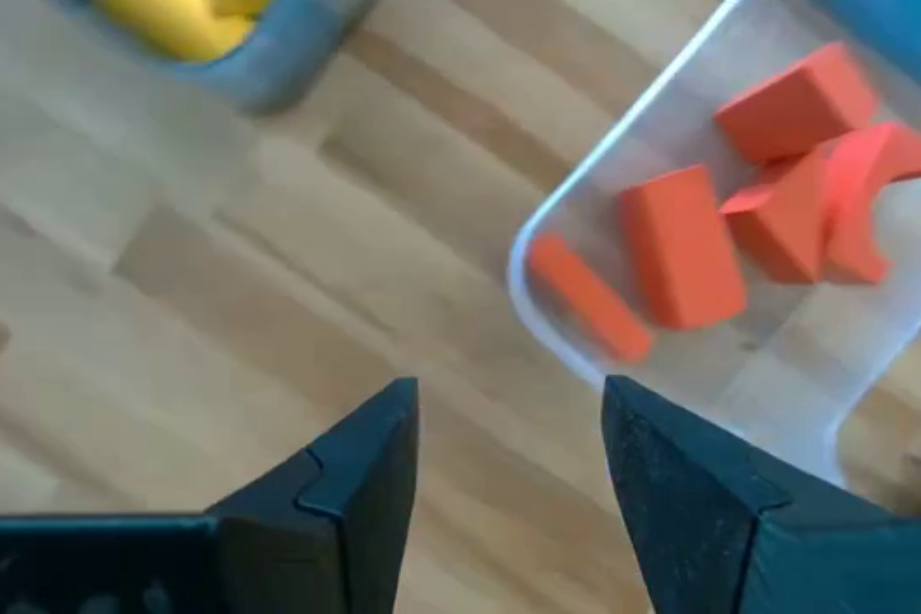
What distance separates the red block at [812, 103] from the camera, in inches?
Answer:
7.7
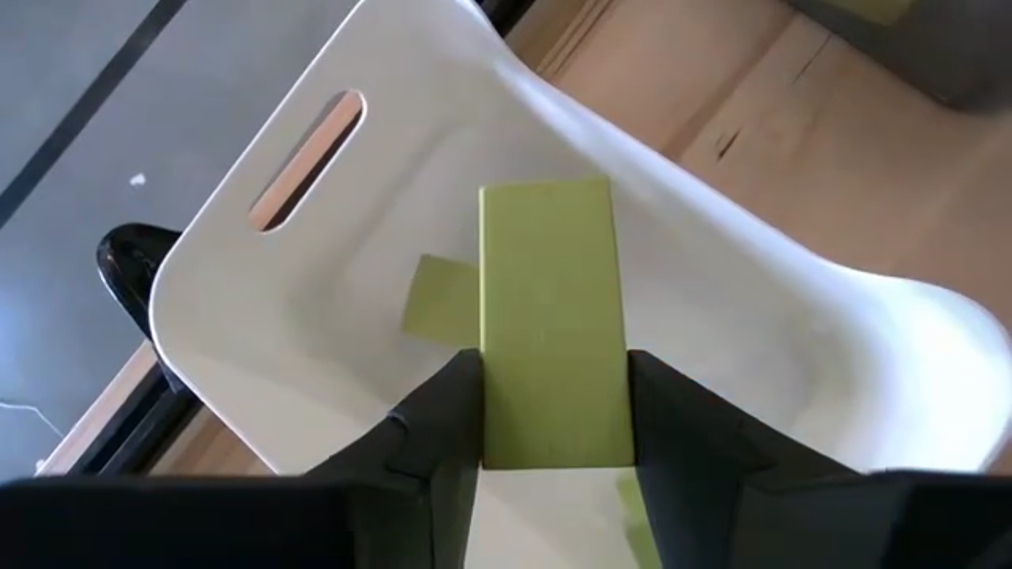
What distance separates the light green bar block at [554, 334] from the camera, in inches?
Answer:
3.9
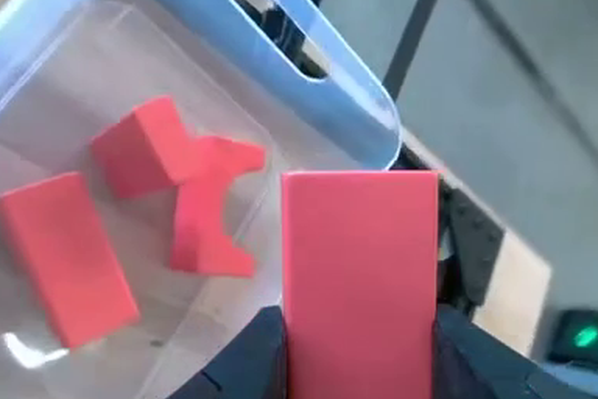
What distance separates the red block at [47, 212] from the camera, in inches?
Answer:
7.2
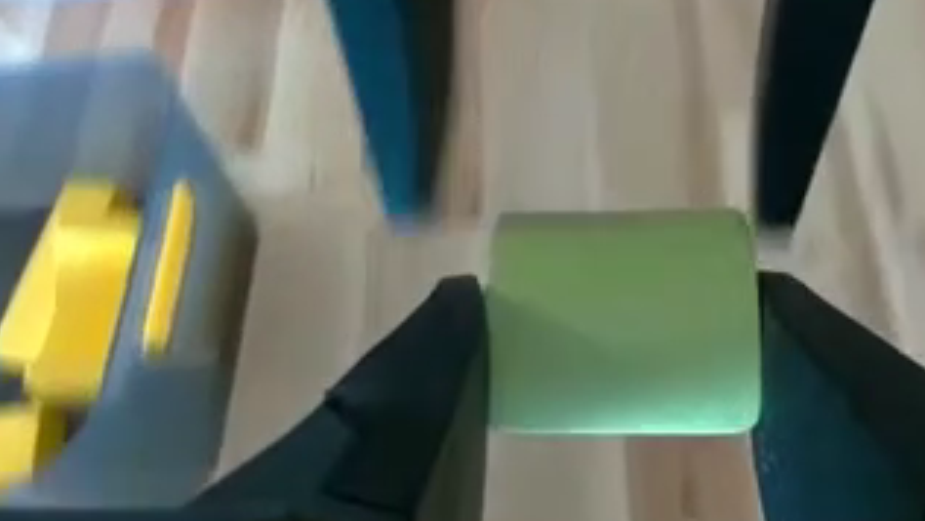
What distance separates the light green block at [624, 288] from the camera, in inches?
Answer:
3.8
